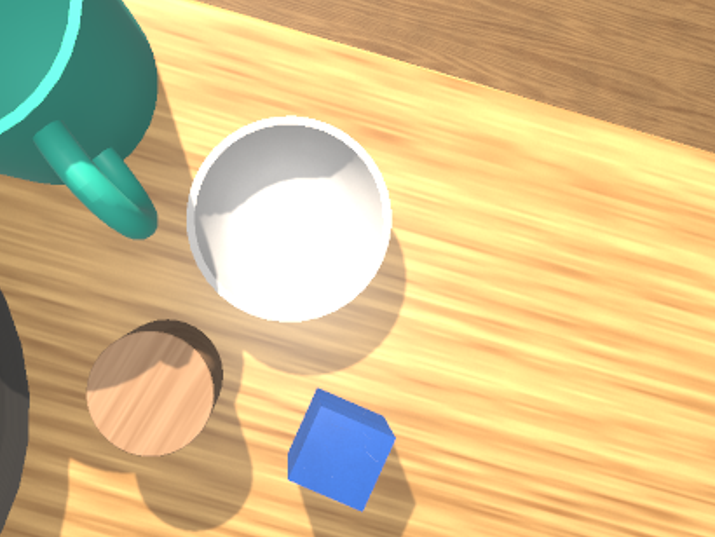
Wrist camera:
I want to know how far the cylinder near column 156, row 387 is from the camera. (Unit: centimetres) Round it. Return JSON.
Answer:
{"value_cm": 23}
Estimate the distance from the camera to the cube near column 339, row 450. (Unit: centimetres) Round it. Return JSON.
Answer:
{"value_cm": 24}
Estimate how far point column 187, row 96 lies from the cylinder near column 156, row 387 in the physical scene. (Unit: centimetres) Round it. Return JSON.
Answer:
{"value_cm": 11}
